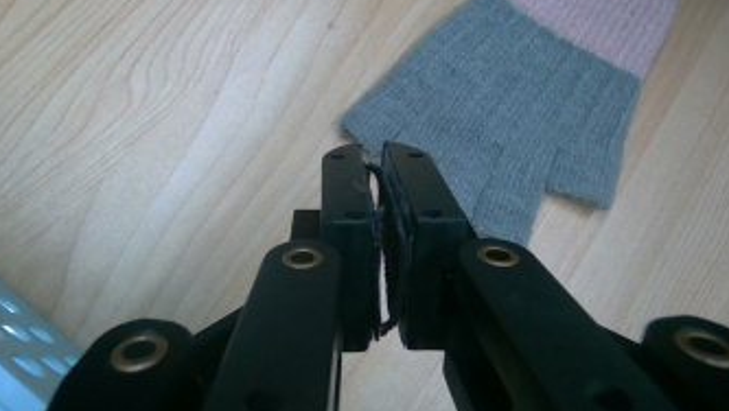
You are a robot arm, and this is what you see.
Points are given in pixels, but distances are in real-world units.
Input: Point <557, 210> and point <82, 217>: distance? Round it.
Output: It's about 0.20m.
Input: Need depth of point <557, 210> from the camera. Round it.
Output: It's 0.21m away.
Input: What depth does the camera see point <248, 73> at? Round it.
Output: Maybe 0.21m.
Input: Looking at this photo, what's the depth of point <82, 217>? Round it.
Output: 0.18m.
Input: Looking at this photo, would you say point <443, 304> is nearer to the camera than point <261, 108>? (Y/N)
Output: Y.
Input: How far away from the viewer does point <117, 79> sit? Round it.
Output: Close to 0.20m.
